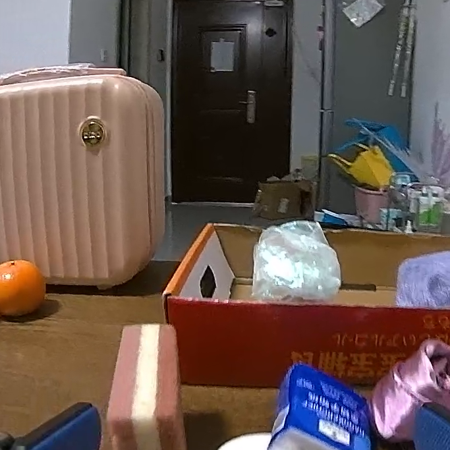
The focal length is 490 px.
Prompt: After flipping this image so top swaps with bottom, is the blue tissue pack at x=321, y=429 on the left or right?
[A] left
[B] right
Response: B

Prompt: In normalised coordinates running from -1 at the right edge to +1 at the left edge, is the blue tissue pack's horizontal coordinate positive or negative?
[A] positive
[B] negative
Response: B

Prompt: Suppose a fan blew on the iridescent plastic bag at x=296, y=263 from the side that faces away from the centre of the picture. Which way would it get pushed, left or right?
[A] right
[B] left
Response: B

